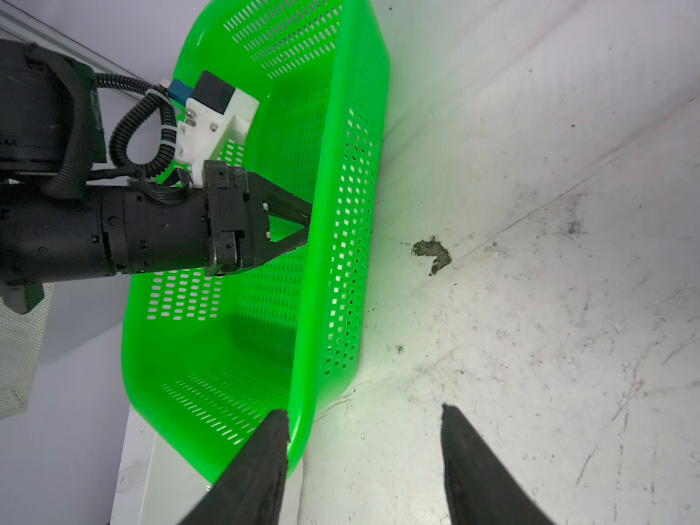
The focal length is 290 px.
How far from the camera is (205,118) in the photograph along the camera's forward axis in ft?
0.72

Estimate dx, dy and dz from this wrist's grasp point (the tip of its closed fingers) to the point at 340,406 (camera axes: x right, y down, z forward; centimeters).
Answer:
(-1.0, 6.6, 15.7)

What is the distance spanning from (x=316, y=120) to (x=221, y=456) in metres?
0.30

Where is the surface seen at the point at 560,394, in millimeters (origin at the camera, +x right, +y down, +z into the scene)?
(120, 70, 165)

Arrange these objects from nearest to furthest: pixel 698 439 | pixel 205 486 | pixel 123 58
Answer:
pixel 698 439
pixel 205 486
pixel 123 58

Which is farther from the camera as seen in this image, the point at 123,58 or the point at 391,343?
the point at 123,58

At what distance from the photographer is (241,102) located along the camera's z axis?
0.23 m

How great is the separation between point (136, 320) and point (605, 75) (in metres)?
0.42

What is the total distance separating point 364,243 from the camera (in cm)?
23.7

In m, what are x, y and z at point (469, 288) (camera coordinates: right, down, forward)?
(0.083, 0.016, 0.202)

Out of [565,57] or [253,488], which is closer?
[253,488]

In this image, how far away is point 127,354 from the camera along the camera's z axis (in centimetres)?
29.3

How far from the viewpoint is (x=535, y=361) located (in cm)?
17.4

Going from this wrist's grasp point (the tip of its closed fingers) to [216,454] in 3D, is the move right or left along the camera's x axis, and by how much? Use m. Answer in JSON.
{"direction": "left", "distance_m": 0.095}

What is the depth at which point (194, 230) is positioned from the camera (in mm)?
199

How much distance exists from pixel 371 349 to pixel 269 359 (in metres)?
0.13

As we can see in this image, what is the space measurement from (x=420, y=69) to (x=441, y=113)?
0.166ft

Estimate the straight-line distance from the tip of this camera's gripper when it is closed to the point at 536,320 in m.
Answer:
0.14

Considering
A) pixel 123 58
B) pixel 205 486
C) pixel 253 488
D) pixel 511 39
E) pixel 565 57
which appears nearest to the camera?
pixel 253 488

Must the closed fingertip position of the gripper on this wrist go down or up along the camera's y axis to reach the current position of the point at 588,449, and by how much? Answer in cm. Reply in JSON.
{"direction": "down", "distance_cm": 4.6}

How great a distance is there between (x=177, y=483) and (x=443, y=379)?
300mm

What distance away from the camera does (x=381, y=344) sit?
0.24 meters

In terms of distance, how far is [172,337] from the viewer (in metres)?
0.32

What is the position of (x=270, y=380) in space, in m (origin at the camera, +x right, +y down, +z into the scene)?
(-0.076, 0.105, 0.288)

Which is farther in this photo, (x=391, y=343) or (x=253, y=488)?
(x=391, y=343)

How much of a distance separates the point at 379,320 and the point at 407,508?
4.80 inches

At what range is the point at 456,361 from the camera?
202 mm
